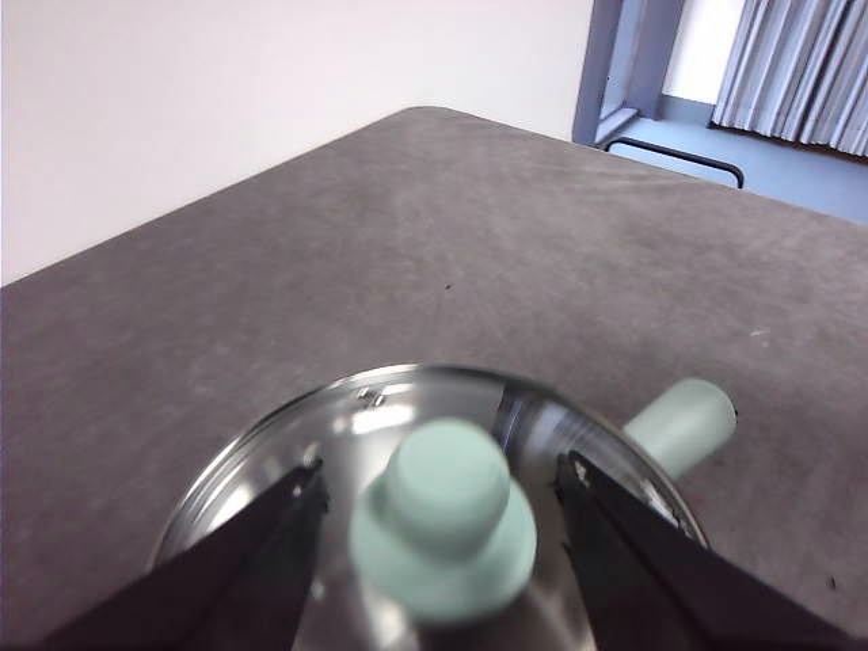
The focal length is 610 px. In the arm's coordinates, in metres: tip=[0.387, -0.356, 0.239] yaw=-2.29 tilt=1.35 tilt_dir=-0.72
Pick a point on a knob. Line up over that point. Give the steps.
Knob: pixel (448, 522)
Going straight down, the gripper lands at: (445, 521)
Error right in the picture ≈ 0.000 m
Error up in the picture ≈ 0.000 m
Picture right, in the arm's axes = (cos(yaw), sin(yaw)) = (cos(-2.29), sin(-2.29)) = (-0.659, -0.752)
Picture up, in the arm's axes = (-sin(yaw), cos(yaw)) = (0.752, -0.659)
Move = error right · picture right + error up · picture up = 0.000 · (-0.659, -0.752) + 0.000 · (0.752, -0.659) = (0.000, 0.000) m
Goal = tip + move = (0.387, -0.356) + (0.000, 0.000) = (0.387, -0.356) m
Length of the move = √(0.000² + 0.000²) = 0.000 m
Lined up before moving (within 0.02 m)? 0.000 < 0.02, so yes
